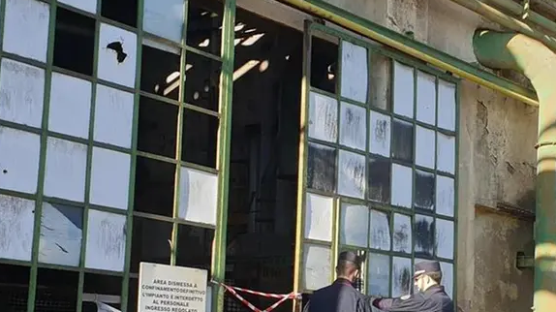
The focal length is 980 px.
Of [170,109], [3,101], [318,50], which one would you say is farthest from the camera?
[318,50]

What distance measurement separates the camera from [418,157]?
32.4 feet

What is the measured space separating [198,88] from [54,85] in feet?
4.94

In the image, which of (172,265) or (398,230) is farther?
(398,230)

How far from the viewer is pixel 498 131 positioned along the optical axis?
36.6ft

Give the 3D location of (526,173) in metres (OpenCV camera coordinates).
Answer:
(2.91, 0.21, 11.55)

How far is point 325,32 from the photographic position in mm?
8959

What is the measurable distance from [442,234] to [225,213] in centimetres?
312

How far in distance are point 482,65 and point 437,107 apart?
3.41 feet

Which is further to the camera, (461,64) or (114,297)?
(461,64)

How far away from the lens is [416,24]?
1004 centimetres

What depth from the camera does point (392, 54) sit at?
9.67 meters

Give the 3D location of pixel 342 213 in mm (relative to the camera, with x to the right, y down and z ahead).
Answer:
(584, 523, 8936)

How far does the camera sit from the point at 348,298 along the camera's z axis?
7.83 meters

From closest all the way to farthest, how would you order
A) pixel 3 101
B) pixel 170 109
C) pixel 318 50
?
pixel 3 101 → pixel 170 109 → pixel 318 50

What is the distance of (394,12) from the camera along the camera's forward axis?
32.1 feet

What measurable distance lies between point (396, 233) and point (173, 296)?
295 cm

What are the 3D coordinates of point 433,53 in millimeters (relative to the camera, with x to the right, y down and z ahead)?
(1567, -1030, 9960)

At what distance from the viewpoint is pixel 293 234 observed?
31.8 ft

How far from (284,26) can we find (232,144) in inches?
77.2

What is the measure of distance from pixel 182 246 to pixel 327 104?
6.98 feet

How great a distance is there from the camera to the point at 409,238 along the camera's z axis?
31.7ft

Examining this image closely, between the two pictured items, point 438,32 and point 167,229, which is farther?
point 438,32
